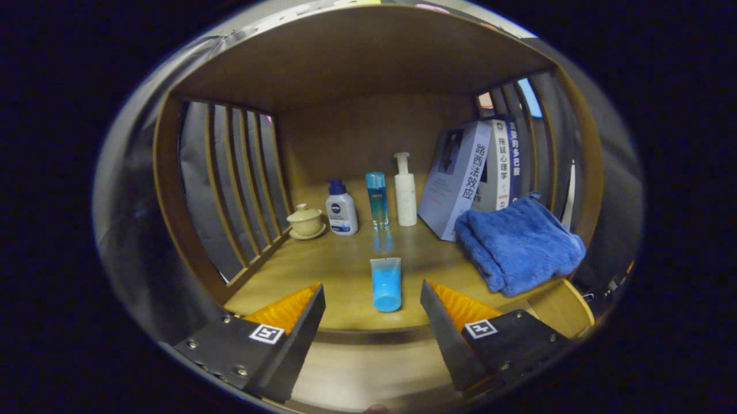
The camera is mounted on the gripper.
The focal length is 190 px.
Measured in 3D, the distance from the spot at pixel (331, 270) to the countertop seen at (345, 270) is 1in.
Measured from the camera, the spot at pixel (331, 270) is 11in away.
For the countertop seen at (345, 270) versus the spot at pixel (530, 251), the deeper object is the countertop seen at (345, 270).
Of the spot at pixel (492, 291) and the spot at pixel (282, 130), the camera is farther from the spot at pixel (282, 130).
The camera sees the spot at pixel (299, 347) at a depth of 3in.
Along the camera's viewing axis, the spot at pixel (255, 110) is 12in out.
